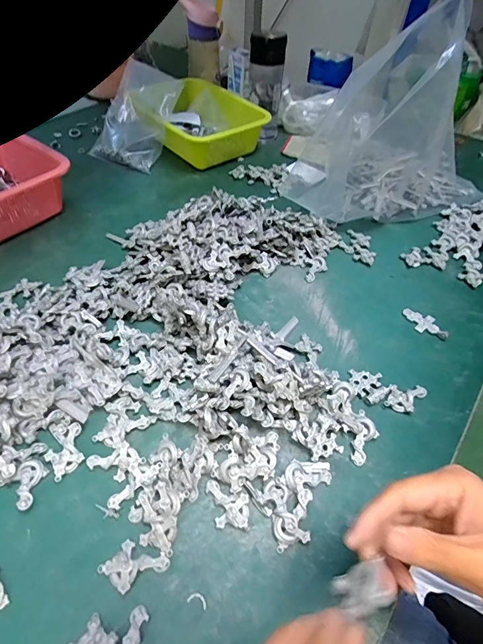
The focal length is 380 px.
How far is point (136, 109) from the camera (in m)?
0.69
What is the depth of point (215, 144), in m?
0.71
